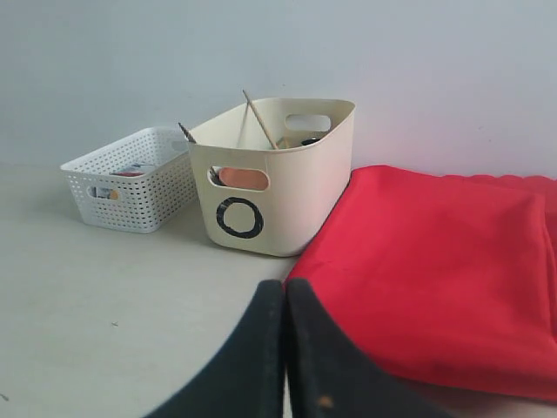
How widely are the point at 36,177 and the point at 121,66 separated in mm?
285

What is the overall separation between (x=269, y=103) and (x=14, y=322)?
1.445 feet

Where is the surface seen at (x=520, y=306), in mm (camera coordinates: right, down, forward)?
(221, 104, 395)

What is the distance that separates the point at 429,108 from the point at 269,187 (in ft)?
0.96

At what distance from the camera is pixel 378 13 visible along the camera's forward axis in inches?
22.90

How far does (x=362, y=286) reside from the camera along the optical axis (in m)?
0.43

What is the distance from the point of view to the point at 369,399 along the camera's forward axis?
0.209ft

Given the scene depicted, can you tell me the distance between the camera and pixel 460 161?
63.5 centimetres

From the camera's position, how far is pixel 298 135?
68.5cm

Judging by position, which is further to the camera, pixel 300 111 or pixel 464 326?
pixel 300 111

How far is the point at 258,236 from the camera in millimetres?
510

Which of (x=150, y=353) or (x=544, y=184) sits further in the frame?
(x=544, y=184)

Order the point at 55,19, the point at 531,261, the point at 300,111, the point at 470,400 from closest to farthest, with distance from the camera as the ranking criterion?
the point at 470,400, the point at 531,261, the point at 300,111, the point at 55,19

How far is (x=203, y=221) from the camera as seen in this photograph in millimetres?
620

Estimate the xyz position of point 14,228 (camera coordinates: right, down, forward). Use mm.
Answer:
(-387, 53, 638)

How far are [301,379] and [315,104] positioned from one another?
60.7cm

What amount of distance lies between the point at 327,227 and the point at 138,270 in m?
0.23

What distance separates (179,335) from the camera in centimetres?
41.0

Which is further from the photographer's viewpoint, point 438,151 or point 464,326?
point 438,151

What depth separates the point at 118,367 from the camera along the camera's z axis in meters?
0.38

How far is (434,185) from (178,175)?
0.37m

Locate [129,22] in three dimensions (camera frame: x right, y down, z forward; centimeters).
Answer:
(-24.1, -27.7, 70.4)

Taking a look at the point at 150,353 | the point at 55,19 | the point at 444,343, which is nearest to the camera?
the point at 444,343
